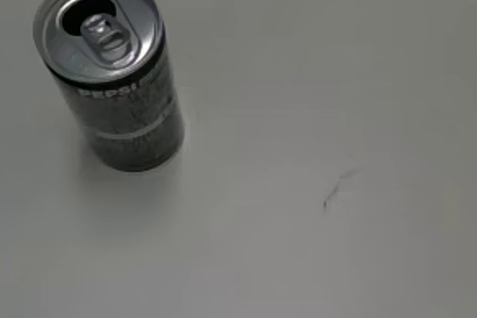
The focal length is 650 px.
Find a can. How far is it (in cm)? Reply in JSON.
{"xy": [109, 53], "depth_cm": 26.2}
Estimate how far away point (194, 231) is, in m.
0.34
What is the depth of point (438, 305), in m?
0.34
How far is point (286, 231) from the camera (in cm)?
34.7
